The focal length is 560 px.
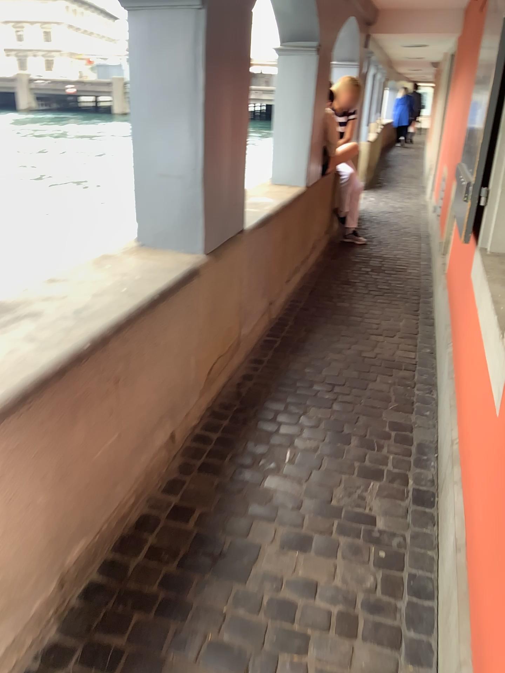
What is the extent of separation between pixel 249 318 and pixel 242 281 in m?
0.31

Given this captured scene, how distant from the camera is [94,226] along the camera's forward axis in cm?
220

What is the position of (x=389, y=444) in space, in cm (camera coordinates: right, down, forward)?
(57, 48, 233)

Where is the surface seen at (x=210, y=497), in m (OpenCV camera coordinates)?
(-0.14, 0.59, 1.98)

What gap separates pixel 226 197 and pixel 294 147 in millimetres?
1886

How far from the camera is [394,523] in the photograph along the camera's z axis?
1.89 metres

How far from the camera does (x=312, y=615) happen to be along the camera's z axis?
1533 millimetres

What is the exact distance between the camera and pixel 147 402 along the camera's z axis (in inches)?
74.6

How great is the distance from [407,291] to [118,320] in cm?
302

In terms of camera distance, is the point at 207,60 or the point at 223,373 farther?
the point at 223,373

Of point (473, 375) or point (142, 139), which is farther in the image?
point (142, 139)

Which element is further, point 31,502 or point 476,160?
point 476,160

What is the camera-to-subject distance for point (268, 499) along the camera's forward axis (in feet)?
6.48

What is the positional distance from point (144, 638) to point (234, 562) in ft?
1.13

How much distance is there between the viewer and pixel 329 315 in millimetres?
3725

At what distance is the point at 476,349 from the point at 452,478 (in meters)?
0.61

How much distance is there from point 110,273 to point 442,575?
144 centimetres

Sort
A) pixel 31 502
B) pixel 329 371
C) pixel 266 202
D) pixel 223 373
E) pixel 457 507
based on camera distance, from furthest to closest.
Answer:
1. pixel 266 202
2. pixel 329 371
3. pixel 223 373
4. pixel 457 507
5. pixel 31 502

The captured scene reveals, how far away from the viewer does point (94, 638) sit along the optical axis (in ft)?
4.72

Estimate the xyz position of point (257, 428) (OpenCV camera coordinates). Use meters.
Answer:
(0.03, 0.43, 2.41)

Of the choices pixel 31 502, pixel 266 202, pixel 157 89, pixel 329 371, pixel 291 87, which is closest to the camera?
pixel 31 502

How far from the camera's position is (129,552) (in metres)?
1.72

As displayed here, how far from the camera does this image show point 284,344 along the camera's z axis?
129 inches
